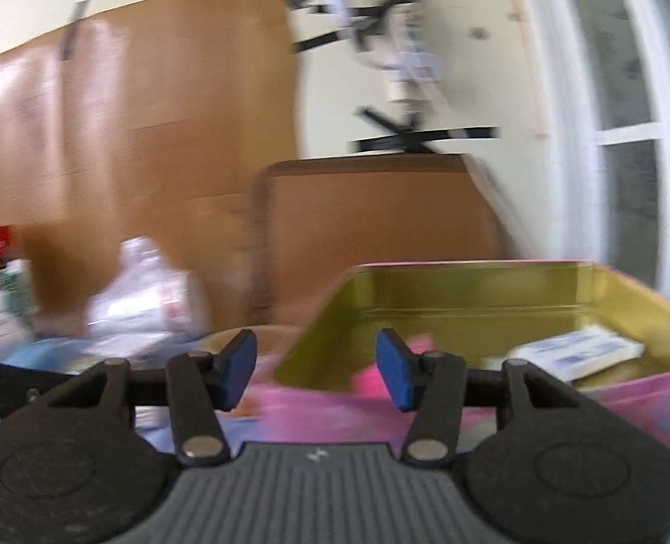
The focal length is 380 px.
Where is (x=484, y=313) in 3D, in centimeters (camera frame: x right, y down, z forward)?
(18.6, 5.3, 44.4)

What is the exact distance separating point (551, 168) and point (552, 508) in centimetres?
64.1

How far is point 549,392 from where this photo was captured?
0.081m

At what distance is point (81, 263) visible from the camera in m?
0.540

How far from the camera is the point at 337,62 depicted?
0.510 meters

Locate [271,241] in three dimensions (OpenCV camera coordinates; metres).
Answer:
(-0.086, -0.042, 0.512)

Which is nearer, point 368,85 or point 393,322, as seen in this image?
point 393,322

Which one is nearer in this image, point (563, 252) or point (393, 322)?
point (393, 322)

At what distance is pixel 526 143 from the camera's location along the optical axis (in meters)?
0.551

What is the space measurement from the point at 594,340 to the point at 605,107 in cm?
39.1

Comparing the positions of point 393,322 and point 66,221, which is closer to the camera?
point 393,322

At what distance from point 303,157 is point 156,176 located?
9.05 inches

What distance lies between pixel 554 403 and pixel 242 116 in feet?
1.772

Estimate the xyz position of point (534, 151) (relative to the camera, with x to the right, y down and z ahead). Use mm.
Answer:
(341, -197, 554)

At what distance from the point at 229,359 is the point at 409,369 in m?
0.049

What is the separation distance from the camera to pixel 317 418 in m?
0.181

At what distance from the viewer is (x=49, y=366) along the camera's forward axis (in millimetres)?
318

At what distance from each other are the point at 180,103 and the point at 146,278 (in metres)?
0.268

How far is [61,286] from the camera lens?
0.542m

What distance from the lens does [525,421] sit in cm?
6.5

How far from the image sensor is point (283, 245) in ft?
1.677
